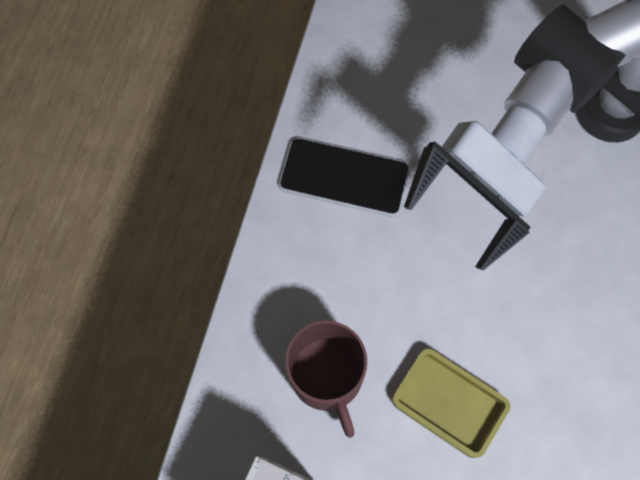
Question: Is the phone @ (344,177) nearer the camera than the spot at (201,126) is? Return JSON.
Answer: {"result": true}

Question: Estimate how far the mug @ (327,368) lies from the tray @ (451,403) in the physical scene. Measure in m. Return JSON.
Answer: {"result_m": 0.148}

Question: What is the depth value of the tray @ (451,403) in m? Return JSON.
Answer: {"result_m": 0.846}

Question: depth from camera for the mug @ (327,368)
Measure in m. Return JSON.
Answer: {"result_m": 0.858}

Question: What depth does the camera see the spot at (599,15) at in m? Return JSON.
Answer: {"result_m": 0.673}

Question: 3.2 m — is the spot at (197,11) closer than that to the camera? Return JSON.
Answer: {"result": true}

